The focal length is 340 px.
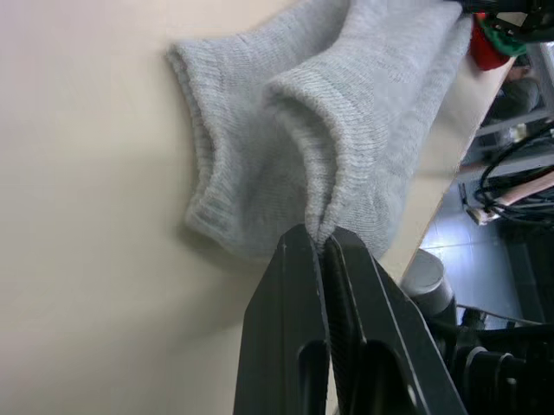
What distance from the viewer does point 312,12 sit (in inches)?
6.48

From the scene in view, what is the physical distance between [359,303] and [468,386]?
1.021ft

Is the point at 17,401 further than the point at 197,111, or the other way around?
the point at 197,111

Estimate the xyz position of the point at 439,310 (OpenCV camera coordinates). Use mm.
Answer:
(195, 125, 404)

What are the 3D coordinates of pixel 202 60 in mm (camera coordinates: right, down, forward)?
(-26, -50, 117)

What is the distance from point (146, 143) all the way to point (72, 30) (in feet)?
0.133

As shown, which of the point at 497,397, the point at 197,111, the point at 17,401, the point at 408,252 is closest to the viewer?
the point at 17,401

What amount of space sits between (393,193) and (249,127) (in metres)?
0.055

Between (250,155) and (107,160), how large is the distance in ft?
0.140

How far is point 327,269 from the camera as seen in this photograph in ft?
0.251

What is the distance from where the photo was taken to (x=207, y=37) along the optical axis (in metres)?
0.129

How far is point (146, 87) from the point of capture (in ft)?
0.365

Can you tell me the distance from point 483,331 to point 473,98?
0.828 feet

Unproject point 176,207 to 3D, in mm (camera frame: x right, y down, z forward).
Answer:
(-32, 0, 107)

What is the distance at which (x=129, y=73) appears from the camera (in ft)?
0.359

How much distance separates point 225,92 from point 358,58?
0.047 metres

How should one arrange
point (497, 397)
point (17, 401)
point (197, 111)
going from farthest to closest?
point (497, 397), point (197, 111), point (17, 401)

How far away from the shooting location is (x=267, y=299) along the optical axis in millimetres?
65

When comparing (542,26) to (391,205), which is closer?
(391,205)

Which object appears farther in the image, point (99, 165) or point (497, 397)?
point (497, 397)

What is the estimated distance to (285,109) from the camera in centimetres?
9.4

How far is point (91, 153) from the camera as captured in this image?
3.86 inches

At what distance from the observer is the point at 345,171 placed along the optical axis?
85 mm
